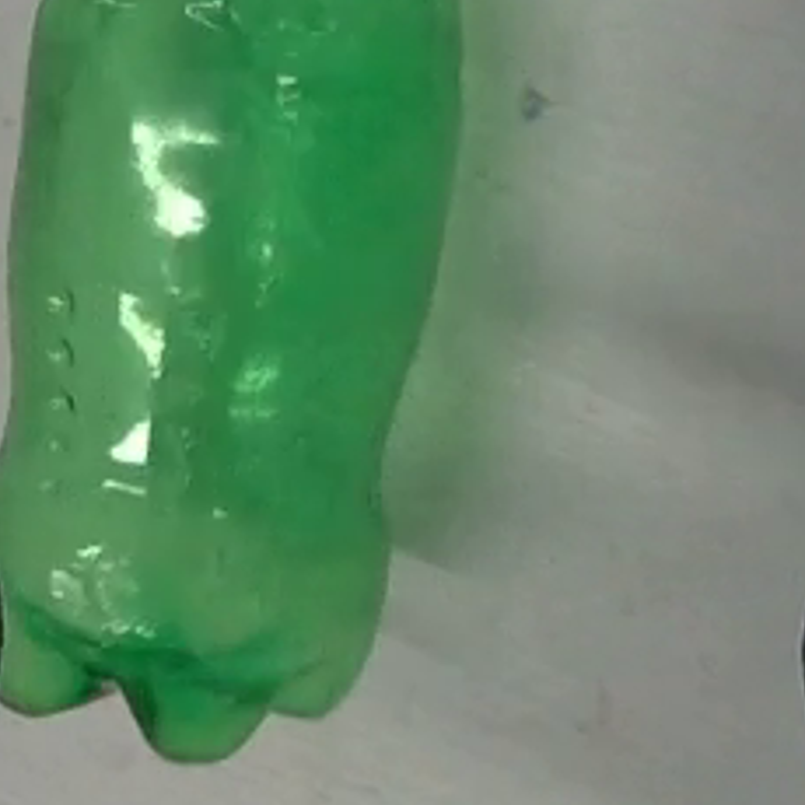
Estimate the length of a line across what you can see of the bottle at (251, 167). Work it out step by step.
Physical size ≈ 5.6 cm
Opposite edges: (24, 140), (448, 191)
Apparent size = √((448 - 24)² + (191 - 140)²) = 427 px
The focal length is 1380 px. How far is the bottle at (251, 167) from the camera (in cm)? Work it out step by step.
Distance = focal length × physical size / apparent size = 1380 × 5.6 / 427 = 18.1 cm
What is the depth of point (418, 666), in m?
0.253
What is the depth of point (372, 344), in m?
0.184
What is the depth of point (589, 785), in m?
0.252
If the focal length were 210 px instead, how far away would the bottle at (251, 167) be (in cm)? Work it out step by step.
Distance = focal length × physical size / apparent size = 210 × 5.6 / 427 = 2.8 cm
